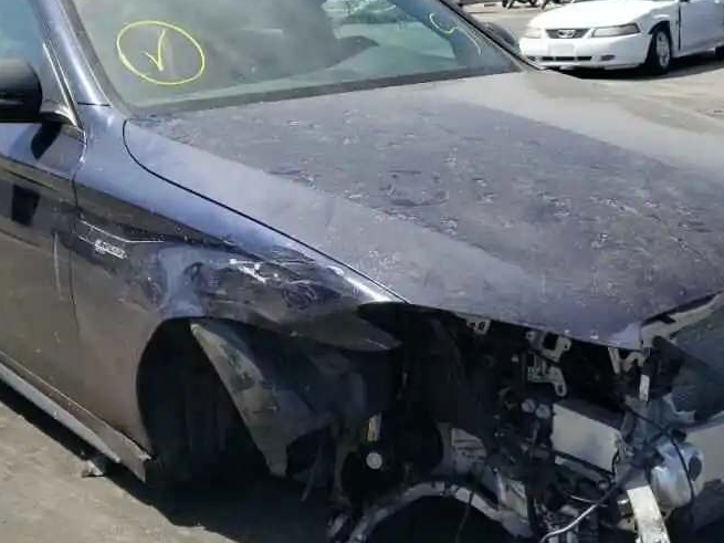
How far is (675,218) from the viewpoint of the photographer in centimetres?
273

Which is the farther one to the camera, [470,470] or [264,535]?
[264,535]

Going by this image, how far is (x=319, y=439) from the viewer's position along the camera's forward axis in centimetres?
302

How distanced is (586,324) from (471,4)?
29.8 m

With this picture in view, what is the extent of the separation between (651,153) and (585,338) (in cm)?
93

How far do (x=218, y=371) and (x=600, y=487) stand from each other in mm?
952

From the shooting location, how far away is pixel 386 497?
2.93m

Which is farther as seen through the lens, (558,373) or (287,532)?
(287,532)

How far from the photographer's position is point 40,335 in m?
3.52

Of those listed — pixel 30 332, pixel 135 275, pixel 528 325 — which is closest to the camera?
pixel 528 325

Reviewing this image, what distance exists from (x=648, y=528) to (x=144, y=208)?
1.45 m

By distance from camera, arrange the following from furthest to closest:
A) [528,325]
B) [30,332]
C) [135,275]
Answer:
1. [30,332]
2. [135,275]
3. [528,325]

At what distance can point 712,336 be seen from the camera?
2672 mm

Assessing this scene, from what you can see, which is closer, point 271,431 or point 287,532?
point 271,431

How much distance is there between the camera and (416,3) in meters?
4.29

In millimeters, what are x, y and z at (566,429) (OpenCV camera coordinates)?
(445, 344, 2551)

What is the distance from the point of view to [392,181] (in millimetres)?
2815

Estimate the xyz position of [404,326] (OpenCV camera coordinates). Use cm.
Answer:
(9, 12, 265)

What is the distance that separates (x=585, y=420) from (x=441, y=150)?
0.85 metres

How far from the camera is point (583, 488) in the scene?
254 centimetres

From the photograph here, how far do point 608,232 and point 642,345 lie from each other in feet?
1.13

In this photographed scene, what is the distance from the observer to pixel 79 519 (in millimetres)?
3425

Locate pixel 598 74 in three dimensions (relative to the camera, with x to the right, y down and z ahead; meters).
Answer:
(3.21, -2.67, 16.01)
